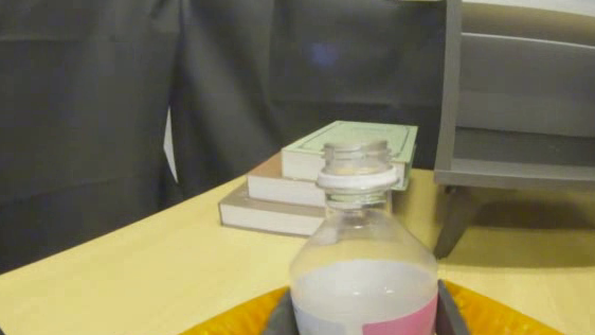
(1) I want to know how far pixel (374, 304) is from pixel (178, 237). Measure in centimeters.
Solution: 43.1 cm
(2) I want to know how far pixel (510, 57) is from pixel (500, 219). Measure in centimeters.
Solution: 33.6 cm
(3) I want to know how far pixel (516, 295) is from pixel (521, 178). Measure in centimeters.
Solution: 15.5 cm
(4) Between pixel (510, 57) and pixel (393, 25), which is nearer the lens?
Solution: Pixel (510, 57)
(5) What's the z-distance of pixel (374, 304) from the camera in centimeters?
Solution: 10.9 cm
